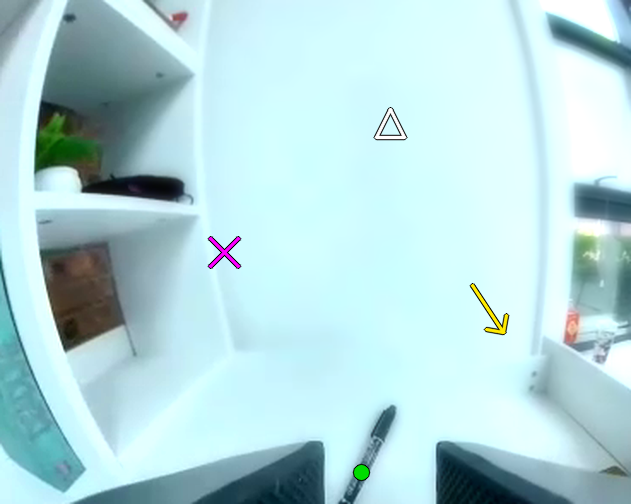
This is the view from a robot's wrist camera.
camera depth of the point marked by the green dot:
14.5 centimeters
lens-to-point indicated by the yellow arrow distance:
52.5 centimeters
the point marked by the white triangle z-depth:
53.4 centimeters
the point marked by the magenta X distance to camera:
57.2 centimeters
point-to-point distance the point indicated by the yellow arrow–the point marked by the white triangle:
57.6 centimeters
